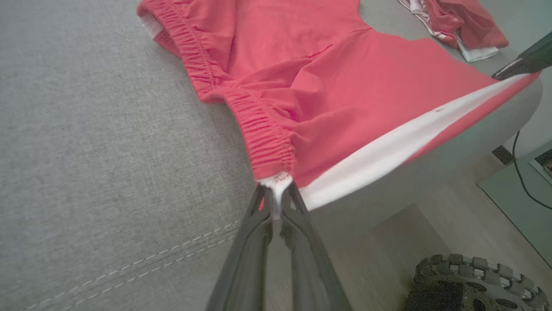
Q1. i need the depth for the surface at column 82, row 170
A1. The distance from the camera to the surface at column 82, row 170 is 4.8in.

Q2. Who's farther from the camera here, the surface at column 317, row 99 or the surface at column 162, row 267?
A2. In this photo, of the surface at column 317, row 99 and the surface at column 162, row 267, the more distant one is the surface at column 317, row 99.

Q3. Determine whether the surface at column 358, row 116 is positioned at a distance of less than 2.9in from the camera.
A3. No

